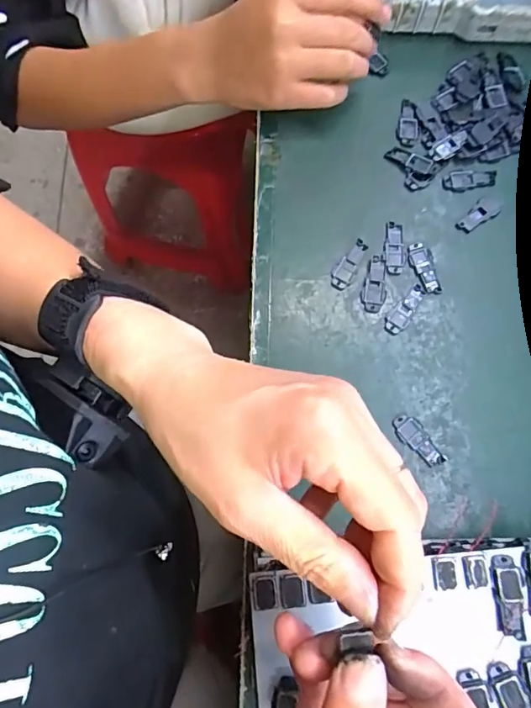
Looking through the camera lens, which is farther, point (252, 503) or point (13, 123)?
point (13, 123)

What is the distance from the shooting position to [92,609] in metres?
0.216

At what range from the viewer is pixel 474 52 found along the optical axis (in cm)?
39.5

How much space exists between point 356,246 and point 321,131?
0.336 feet

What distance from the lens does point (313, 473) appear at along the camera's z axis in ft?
0.544

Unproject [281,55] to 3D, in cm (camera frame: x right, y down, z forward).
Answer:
(1.1, -20.2, 33.1)

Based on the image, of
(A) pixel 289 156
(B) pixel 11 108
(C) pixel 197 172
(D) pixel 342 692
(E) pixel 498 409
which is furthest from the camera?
(C) pixel 197 172

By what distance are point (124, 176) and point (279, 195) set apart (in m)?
0.878

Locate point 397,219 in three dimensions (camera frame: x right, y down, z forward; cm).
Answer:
(9.8, -10.0, 36.1)

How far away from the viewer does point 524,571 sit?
0.262 m

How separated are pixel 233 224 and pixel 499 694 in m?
0.717

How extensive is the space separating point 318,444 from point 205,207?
712 millimetres

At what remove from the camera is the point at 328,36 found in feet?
1.089

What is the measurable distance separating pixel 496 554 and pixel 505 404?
105 millimetres

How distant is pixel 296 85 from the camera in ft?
1.127

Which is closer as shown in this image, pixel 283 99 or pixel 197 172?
pixel 283 99

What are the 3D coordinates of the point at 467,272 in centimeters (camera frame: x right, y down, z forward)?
(14.6, -5.9, 35.3)

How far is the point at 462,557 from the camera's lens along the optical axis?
26.6cm

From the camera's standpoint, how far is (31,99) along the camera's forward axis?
1.434 ft

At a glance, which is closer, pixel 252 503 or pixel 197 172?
pixel 252 503

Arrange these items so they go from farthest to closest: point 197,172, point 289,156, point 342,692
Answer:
point 197,172 > point 289,156 > point 342,692

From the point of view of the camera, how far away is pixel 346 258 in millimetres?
353

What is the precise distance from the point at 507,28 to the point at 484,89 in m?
0.054
